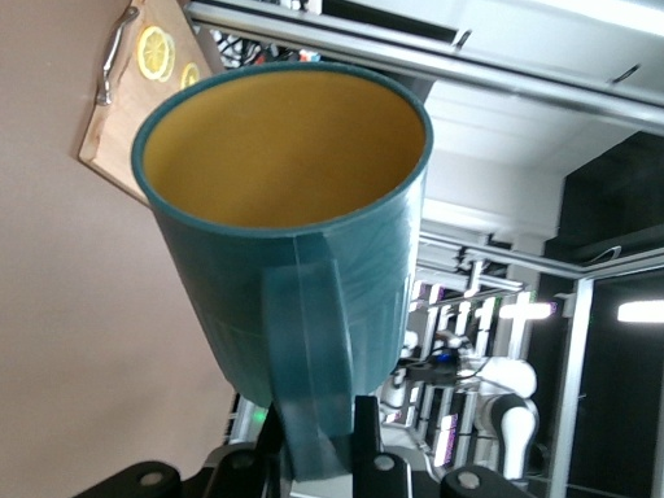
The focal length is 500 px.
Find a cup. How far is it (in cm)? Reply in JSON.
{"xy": [287, 252], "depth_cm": 10.9}
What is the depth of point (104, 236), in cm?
59.8
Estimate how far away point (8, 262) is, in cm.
44.1
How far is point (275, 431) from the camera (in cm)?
13.5
